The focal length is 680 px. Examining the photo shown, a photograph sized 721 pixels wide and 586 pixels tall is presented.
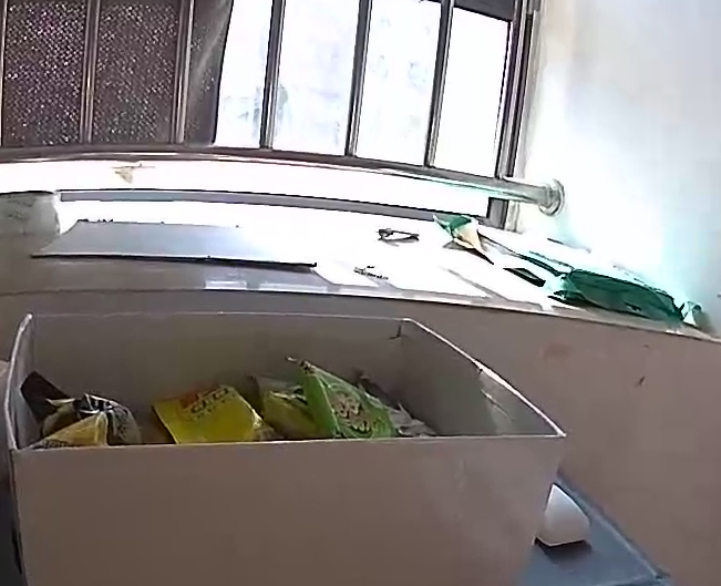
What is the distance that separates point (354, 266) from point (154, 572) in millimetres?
472

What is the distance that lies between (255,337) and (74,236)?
34.0cm

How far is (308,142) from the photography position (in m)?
1.008

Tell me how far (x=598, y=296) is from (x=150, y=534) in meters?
0.626

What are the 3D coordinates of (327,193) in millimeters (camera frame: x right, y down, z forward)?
(-50, -166, 1122)

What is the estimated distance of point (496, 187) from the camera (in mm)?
1113

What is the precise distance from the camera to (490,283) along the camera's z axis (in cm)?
76.7

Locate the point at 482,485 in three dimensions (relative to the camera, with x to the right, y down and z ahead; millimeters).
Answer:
(65, 98, 344)

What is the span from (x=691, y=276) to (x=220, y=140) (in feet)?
2.219

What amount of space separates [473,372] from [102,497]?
0.264 m

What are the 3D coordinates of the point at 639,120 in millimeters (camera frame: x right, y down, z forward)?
(414, -280, 941)

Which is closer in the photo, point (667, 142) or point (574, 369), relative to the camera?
point (574, 369)

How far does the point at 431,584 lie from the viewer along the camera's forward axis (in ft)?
1.157

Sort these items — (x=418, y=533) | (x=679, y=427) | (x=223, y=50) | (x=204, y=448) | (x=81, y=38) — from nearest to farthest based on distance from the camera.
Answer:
1. (x=204, y=448)
2. (x=418, y=533)
3. (x=679, y=427)
4. (x=81, y=38)
5. (x=223, y=50)

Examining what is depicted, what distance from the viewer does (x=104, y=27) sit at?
0.866m

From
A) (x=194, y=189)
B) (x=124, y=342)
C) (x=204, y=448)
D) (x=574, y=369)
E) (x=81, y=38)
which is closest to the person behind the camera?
(x=204, y=448)

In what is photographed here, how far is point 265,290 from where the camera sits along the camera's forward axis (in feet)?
1.877

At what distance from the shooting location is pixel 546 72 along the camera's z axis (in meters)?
1.162

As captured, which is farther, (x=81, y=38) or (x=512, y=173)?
(x=512, y=173)

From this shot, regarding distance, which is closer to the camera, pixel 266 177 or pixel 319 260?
pixel 319 260

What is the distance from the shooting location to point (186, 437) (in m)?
0.419

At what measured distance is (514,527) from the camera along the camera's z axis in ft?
1.193

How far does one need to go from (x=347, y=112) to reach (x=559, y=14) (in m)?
0.457
